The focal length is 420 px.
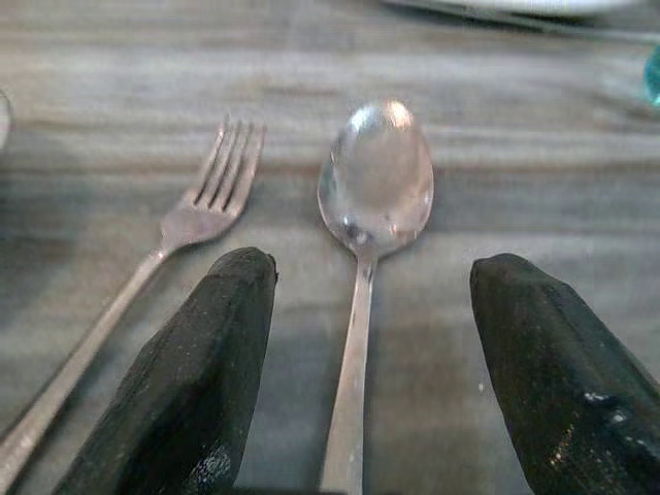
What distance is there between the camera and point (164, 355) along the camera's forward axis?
0.210ft

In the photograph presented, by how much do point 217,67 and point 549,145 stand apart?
0.17 meters

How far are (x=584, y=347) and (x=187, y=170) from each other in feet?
0.46

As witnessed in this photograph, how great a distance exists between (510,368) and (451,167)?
106 mm

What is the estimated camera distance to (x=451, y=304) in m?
0.12

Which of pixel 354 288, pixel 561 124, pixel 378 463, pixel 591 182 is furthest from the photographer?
pixel 561 124

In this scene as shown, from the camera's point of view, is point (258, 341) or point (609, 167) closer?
point (258, 341)

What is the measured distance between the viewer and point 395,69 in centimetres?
23.8

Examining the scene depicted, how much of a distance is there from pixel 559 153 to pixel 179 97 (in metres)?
0.18

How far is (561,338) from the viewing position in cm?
6.6

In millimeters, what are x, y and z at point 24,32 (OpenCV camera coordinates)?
(-186, -128, 257)

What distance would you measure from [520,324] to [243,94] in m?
0.18

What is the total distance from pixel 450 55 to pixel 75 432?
0.26m

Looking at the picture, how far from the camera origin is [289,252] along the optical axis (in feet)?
0.43

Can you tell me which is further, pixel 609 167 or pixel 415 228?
pixel 609 167

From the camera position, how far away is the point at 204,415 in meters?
0.06

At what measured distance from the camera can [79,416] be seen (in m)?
0.09

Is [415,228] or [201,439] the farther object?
[415,228]

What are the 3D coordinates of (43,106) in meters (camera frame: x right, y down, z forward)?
(-0.129, -0.062, 0.190)

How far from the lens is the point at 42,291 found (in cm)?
11.7

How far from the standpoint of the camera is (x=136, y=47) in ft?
0.81

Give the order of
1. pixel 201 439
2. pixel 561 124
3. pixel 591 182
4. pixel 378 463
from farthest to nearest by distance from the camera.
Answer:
pixel 561 124 → pixel 591 182 → pixel 378 463 → pixel 201 439

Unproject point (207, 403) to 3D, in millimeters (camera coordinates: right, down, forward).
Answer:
(-18, 24, 62)
